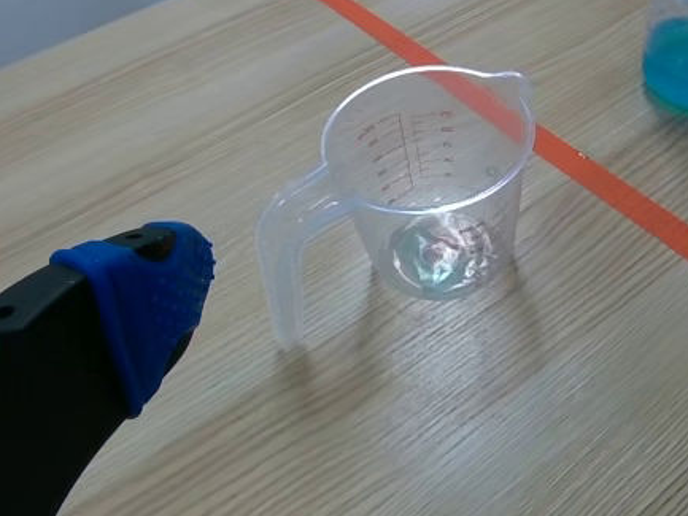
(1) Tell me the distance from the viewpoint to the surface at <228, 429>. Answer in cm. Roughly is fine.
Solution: about 30 centimeters
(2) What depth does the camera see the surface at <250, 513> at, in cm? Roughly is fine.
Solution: about 28 centimeters
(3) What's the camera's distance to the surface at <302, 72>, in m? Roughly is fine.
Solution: about 0.47 meters
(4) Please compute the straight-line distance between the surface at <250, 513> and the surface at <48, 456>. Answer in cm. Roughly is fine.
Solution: about 21 centimeters
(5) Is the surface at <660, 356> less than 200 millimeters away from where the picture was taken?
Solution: nope
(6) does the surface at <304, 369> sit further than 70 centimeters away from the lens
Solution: nope
